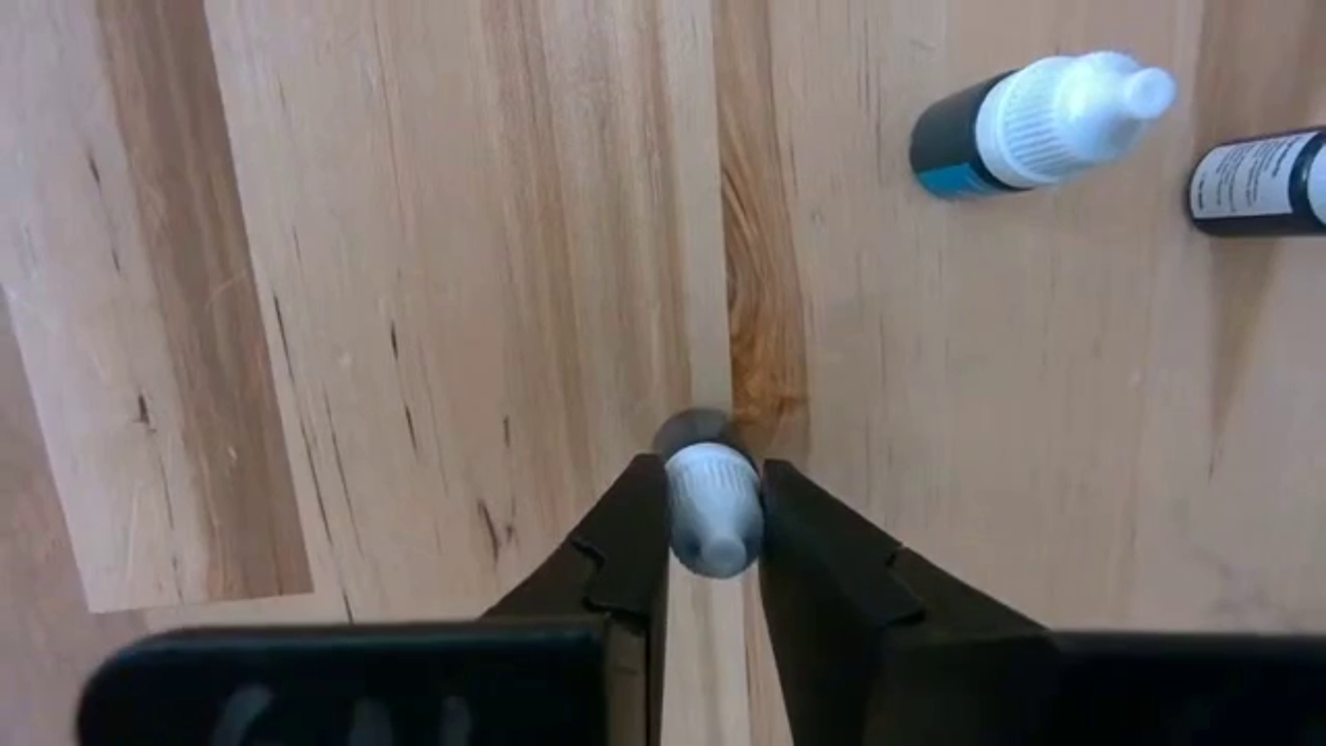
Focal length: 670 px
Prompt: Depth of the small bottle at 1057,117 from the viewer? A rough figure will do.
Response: Roughly 9 cm from the viewpoint.

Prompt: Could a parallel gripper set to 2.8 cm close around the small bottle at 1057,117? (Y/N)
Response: Y

